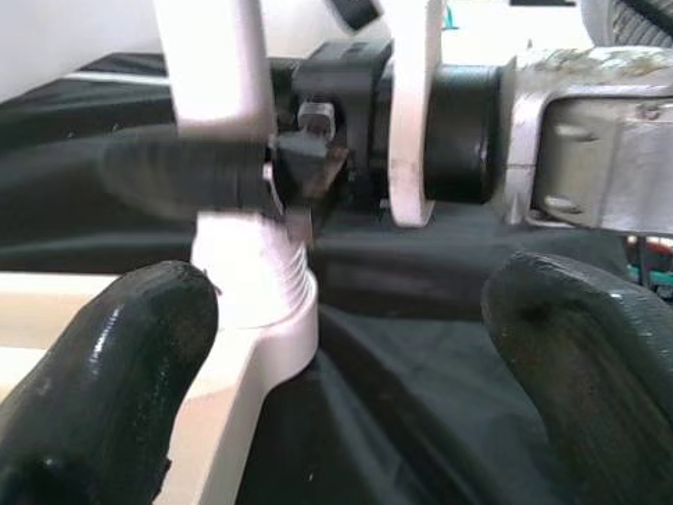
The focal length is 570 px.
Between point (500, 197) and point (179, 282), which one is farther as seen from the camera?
point (500, 197)

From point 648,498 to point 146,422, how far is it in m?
0.06

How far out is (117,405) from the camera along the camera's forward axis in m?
0.06

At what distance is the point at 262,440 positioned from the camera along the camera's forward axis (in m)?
0.29

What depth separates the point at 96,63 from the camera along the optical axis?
83.3 cm

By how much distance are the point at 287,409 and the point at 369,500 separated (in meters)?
0.07

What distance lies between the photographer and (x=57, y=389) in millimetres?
61

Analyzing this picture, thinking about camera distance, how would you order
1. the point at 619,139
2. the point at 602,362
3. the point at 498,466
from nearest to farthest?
the point at 602,362 < the point at 619,139 < the point at 498,466

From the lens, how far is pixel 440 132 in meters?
0.17

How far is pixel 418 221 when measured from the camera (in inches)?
7.73

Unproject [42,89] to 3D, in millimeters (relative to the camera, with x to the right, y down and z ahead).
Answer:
(-405, -224, 755)

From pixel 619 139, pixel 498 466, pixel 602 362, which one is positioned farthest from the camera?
pixel 498 466

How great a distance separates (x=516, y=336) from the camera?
0.09m

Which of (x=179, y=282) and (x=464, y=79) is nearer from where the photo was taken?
(x=179, y=282)

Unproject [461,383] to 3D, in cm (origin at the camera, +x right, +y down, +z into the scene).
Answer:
(6.8, 7.2, 31.2)

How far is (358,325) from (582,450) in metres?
0.29

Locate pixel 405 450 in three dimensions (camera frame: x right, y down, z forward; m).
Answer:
(0.034, 0.097, 0.278)

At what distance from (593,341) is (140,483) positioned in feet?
0.19

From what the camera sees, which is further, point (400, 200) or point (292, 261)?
point (292, 261)

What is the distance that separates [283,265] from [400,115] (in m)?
0.13

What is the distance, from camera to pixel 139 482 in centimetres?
6.6

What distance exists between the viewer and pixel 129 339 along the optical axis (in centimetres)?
7.1
